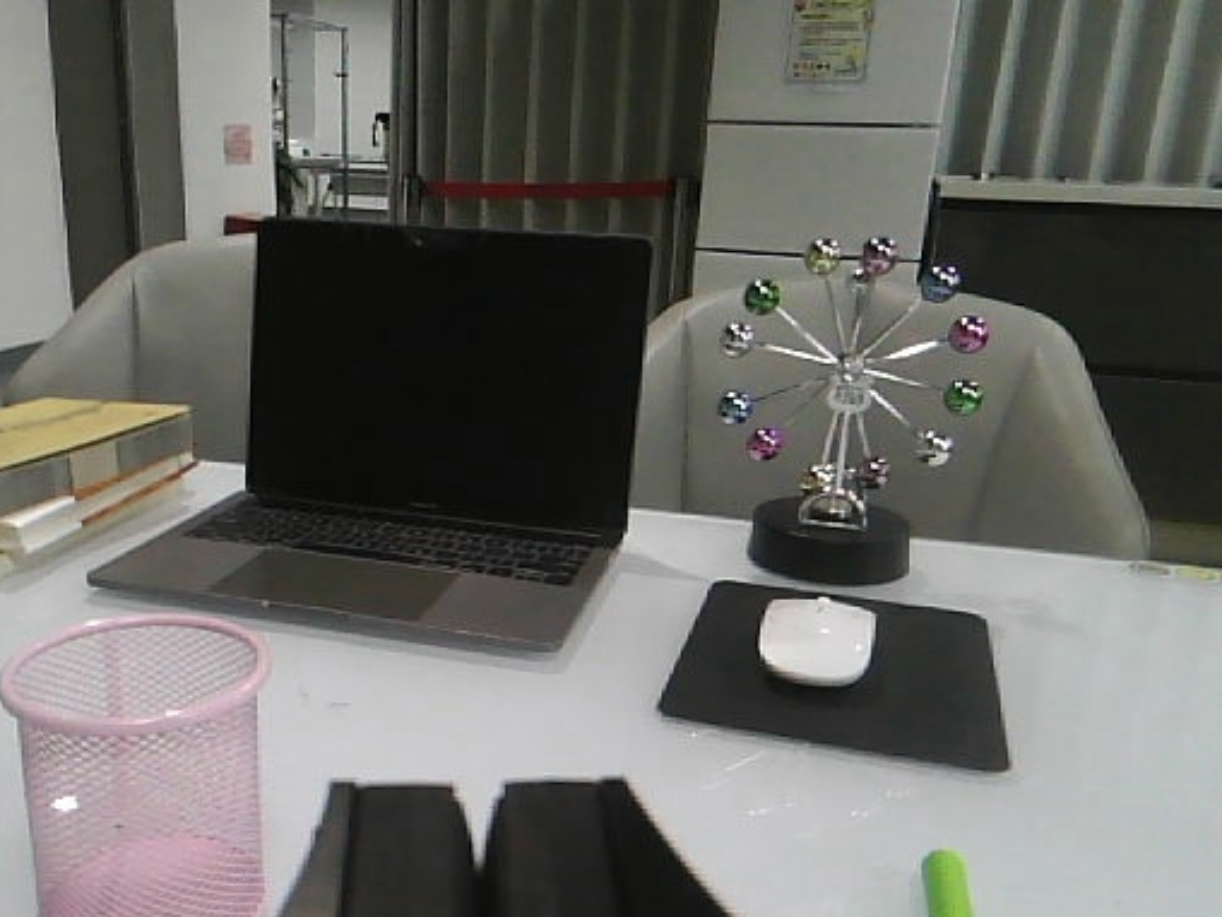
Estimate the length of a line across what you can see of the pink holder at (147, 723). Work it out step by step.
Real size ≈ 7.6 cm
Edge pixels: (27, 795), (258, 795)
Size in the image = 258 - 27 = 231 px
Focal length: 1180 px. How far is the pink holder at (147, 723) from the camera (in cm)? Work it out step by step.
Depth = focal length · real size / size in the image = 1180 · 7.6 / 231 = 38.8 cm
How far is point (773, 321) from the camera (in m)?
1.08
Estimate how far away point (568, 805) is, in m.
0.11
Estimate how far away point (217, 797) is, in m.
0.40
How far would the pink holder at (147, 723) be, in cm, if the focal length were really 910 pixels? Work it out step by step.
Depth = focal length · real size / size in the image = 910 · 7.6 / 231 = 29.9 cm
